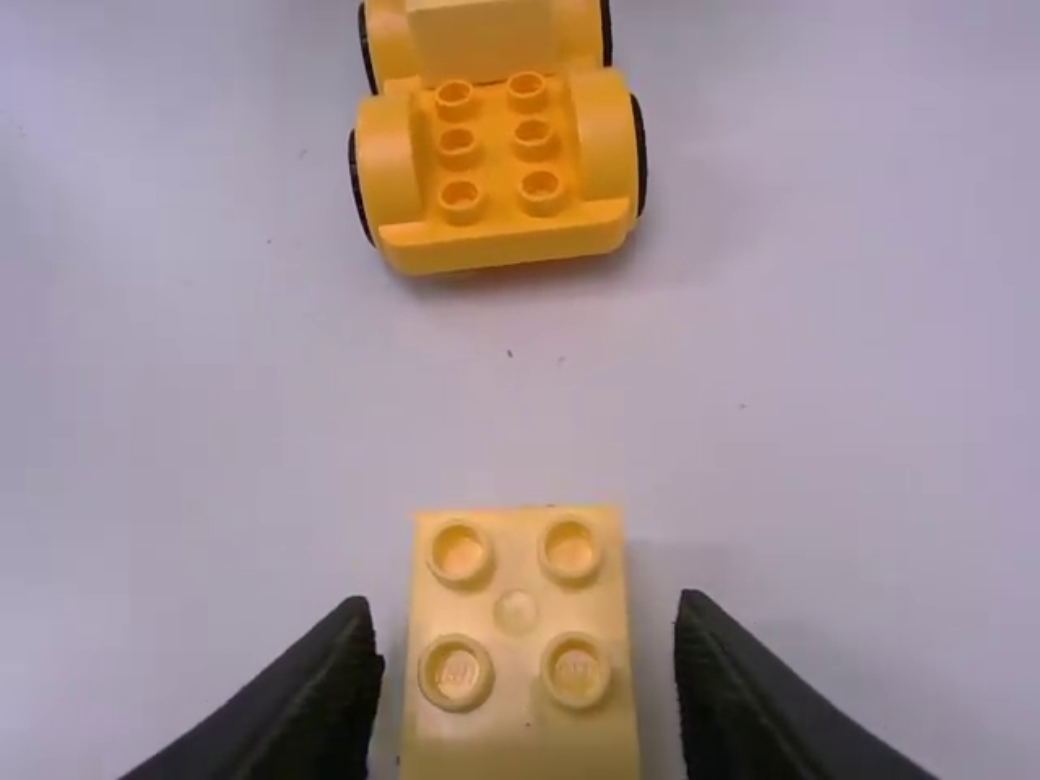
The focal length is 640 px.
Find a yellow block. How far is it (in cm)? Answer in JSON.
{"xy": [517, 675], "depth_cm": 8.6}
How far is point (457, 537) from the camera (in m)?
0.096
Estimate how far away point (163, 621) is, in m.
0.113
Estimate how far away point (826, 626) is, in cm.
10.4
